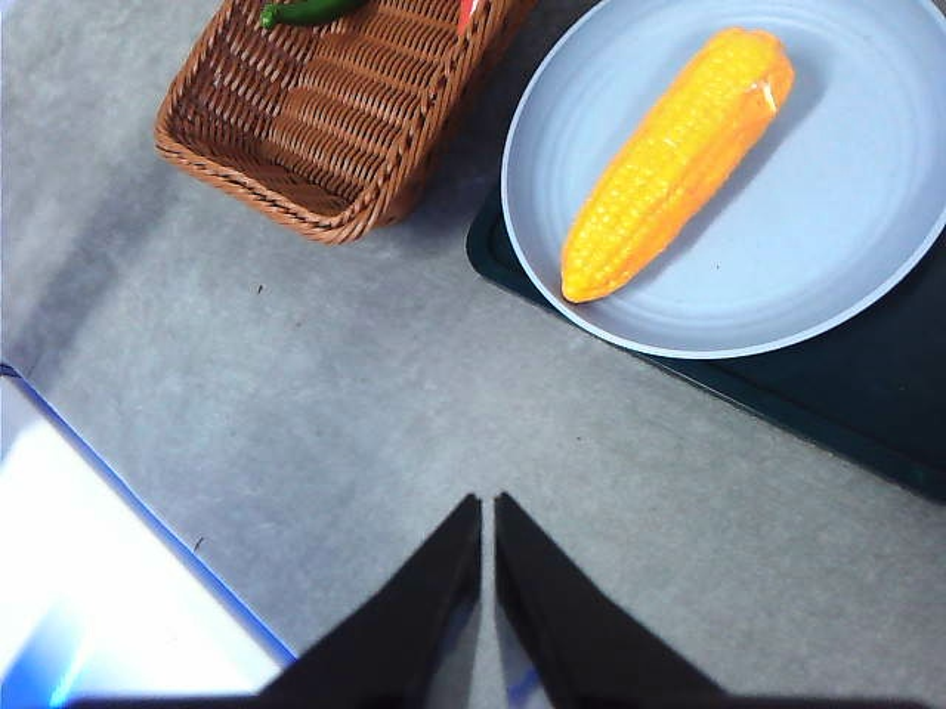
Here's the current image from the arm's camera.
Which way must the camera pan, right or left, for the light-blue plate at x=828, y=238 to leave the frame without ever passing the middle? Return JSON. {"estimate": "left"}
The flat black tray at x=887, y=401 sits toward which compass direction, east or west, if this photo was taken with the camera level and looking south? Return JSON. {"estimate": "west"}
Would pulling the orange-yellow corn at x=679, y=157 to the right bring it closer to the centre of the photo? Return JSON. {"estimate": "no"}
